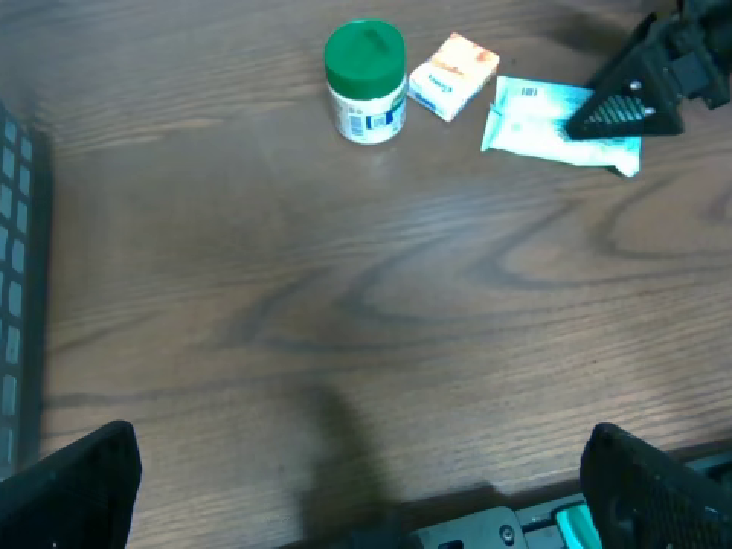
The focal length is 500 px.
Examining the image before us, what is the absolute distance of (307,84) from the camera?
0.49 meters

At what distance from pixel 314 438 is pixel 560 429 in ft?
0.58

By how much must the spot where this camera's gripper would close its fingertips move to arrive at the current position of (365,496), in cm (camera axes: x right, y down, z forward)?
(0.2, 12.0, 24.7)

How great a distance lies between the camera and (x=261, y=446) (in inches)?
14.09

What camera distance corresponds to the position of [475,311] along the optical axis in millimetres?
389

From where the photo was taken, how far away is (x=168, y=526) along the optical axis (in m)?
0.34

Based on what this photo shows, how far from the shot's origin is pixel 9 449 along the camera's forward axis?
31.9 cm

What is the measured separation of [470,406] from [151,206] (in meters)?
0.32

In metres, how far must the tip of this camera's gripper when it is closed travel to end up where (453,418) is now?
0.28

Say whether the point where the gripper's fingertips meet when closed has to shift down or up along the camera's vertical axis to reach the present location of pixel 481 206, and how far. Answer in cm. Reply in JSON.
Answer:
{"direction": "up", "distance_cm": 9.2}

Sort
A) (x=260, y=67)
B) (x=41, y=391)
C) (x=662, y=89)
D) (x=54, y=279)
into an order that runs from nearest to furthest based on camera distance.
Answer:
(x=662, y=89) < (x=41, y=391) < (x=54, y=279) < (x=260, y=67)

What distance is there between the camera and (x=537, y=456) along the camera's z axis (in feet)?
1.14

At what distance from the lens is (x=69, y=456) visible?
0.08 m

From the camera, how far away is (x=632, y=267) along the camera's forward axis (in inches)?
15.59

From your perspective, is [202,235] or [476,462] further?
[202,235]

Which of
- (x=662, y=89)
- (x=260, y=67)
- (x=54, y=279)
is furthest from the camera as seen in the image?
(x=260, y=67)

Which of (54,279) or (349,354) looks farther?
(54,279)

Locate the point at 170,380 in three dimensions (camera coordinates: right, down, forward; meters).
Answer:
(-0.152, 0.082, 0.380)

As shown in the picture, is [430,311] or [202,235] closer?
[430,311]

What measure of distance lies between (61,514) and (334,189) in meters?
0.38

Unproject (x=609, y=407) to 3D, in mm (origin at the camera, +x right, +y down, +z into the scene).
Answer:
(174, 96, 357)

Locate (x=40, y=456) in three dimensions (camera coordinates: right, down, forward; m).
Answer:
(-0.242, 0.136, 0.359)

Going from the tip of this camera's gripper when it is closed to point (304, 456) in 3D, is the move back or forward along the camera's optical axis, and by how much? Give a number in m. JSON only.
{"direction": "forward", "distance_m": 0.259}

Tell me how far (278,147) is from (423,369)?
243mm

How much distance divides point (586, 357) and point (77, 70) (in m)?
0.56

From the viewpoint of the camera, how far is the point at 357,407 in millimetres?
365

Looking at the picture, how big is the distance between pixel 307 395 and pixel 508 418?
0.15 m
